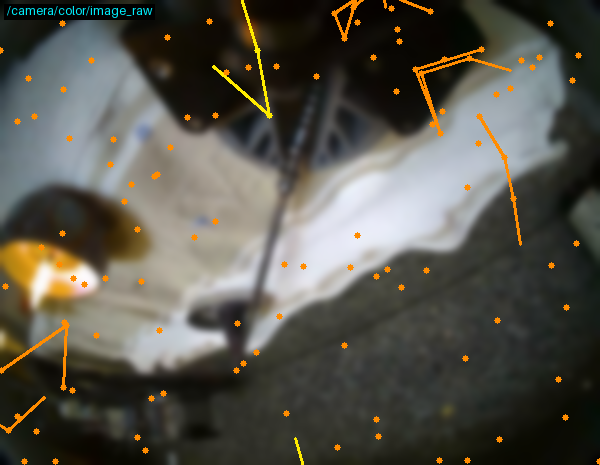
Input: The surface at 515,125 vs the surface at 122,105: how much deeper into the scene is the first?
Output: 4.1 centimeters
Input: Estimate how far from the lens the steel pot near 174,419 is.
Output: 41.9 centimeters
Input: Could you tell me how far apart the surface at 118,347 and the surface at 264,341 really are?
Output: 19.0 centimeters
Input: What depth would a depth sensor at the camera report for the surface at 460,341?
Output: 34.7 centimeters
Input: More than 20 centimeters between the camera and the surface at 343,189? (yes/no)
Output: no
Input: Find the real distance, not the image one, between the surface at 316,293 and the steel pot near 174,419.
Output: 49.0 centimeters
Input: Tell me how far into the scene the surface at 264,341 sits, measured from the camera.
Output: 28.0 centimeters
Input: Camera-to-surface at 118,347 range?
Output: 24.9 centimeters
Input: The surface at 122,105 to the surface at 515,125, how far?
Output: 20.7 centimeters
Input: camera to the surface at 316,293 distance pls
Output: 24.4 centimeters
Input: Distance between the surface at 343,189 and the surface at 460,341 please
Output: 39.2 centimeters
